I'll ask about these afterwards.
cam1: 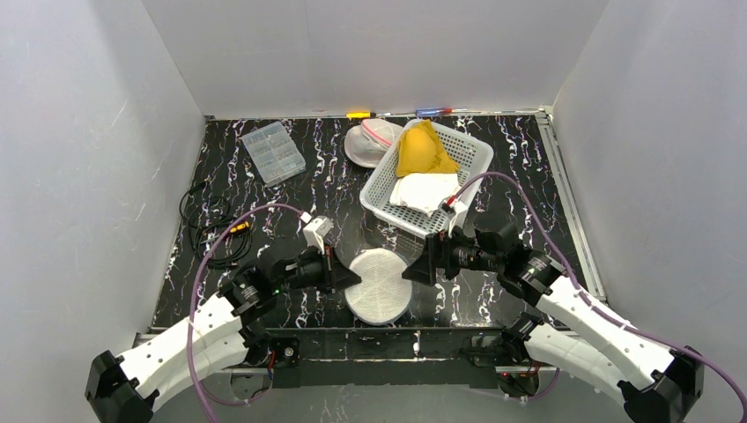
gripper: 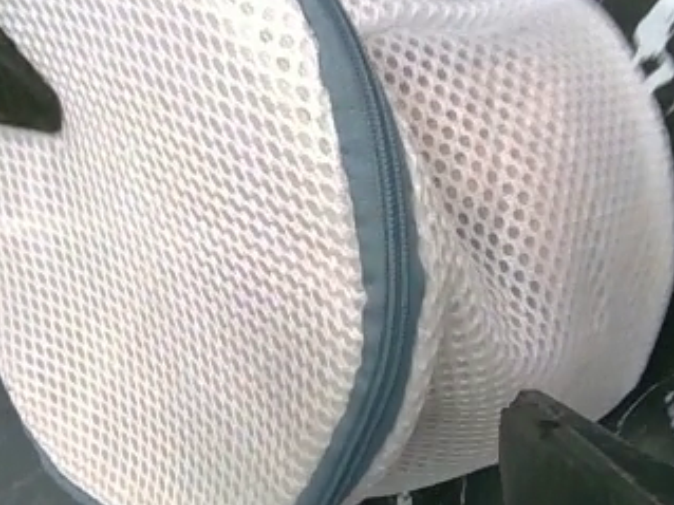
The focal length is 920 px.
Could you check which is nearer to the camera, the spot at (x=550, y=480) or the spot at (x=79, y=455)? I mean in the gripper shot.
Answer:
The spot at (x=550, y=480)
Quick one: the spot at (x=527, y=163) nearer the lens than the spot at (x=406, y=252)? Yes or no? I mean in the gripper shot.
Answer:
No
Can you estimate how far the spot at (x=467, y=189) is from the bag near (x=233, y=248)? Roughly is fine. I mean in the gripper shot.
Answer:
51 mm
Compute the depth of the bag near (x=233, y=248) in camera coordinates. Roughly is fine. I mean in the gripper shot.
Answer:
194 mm
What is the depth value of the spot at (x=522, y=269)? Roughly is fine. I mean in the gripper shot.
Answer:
201 mm
